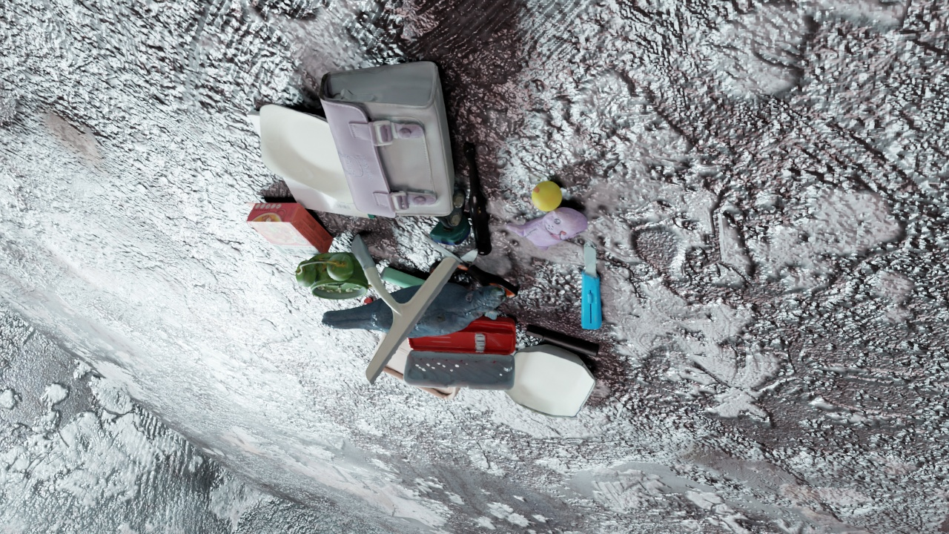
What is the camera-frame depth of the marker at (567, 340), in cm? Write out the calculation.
Opposite edges: (526, 329), (598, 351)
Actual size across the line of sight ≈ 13.4 cm
Apparent size = √((598 − 526)² + (351 − 329)²) = 75 px
Focal length ≈ 680 px
Distance = focal length × actual size ÷ apparent size = 680 × 13.4 ÷ 75 = 121.5 cm
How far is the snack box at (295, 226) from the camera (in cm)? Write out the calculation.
Opposite edges: (260, 202), (320, 253)
Actual size across the line of sight ≈ 13.9 cm
Apparent size = √((320 − 260)² + (253 − 202)²) = 79 px
Distance = focal length × actual size ÷ apparent size = 680 × 13.9 ÷ 79 = 119.6 cm
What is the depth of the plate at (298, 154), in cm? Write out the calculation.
Opposite edges: (261, 107), (352, 203)
Actual size across the line of sight ≈ 19.2 cm
Apparent size = √((352 − 261)² + (203 − 107)²) = 132 px
Distance = focal length × actual size ÷ apparent size = 680 × 19.2 ÷ 132 = 98.9 cm
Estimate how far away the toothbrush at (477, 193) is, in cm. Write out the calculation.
Opposite edges: (466, 141), (485, 254)
Actual size across the line of sight ≈ 16.6 cm
Apparent size = √((485 − 466)² + (254 − 141)²) = 115 px
Distance = focal length × actual size ÷ apparent size = 680 × 16.6 ÷ 115 = 98.2 cm
